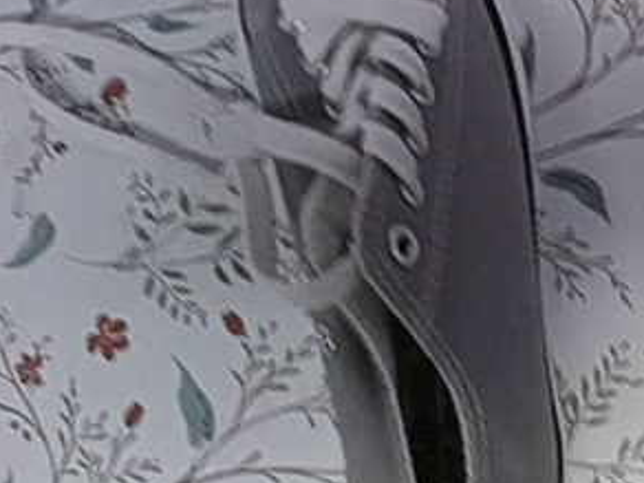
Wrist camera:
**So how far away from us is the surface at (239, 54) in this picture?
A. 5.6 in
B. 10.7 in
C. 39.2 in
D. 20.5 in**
B

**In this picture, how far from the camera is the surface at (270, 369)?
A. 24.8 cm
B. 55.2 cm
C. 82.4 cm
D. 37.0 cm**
A

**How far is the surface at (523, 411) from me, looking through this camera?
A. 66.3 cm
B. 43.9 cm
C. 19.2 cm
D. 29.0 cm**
C

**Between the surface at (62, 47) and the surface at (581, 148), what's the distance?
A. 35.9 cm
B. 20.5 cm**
B

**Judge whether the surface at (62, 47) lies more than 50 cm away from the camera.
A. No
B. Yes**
A

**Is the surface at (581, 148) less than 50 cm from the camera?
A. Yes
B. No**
A

